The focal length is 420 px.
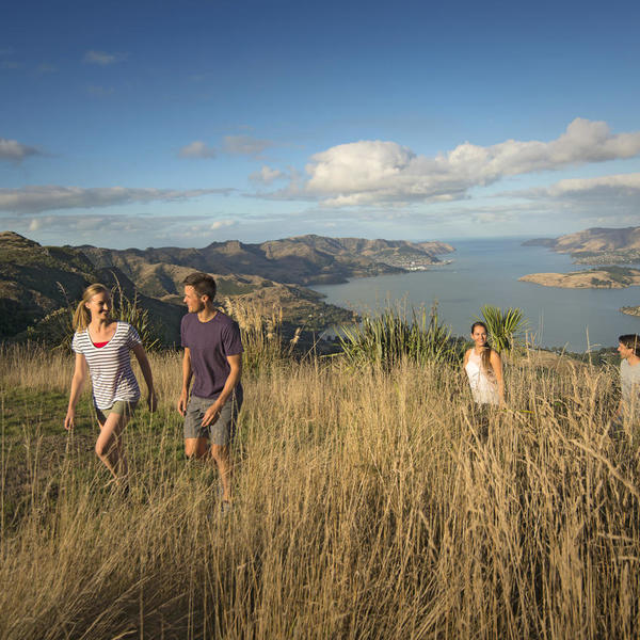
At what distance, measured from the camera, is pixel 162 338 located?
10.8 meters

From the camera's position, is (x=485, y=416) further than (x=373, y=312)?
No

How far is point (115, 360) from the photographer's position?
3268 millimetres

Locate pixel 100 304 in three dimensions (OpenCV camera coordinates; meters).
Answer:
(-1.72, -0.12, 3.30)

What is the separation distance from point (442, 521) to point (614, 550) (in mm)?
721

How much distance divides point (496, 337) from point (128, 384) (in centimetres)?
1087

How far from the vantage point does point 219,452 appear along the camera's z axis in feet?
9.98

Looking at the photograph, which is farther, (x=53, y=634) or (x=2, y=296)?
(x=2, y=296)

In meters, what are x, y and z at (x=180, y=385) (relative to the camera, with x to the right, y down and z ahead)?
(-2.24, 1.05, 6.78)

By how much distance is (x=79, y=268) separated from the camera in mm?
44281

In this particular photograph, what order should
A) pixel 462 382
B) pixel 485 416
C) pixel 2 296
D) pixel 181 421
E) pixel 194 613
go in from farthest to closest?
pixel 2 296, pixel 181 421, pixel 462 382, pixel 485 416, pixel 194 613

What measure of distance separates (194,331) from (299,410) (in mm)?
2385

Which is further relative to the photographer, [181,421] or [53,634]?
[181,421]

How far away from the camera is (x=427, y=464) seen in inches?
98.5

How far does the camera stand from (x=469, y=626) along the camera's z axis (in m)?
1.55

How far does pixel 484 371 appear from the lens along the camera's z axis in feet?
14.2

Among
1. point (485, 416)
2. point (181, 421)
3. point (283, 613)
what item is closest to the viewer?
point (283, 613)

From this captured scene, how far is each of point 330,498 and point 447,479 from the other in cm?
65

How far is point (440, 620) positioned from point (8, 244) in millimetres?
54985

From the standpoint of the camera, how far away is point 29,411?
5926 millimetres

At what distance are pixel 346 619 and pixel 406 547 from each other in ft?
1.21

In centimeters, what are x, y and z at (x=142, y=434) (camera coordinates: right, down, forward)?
(-198, 128, 470)

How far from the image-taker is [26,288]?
98.5ft
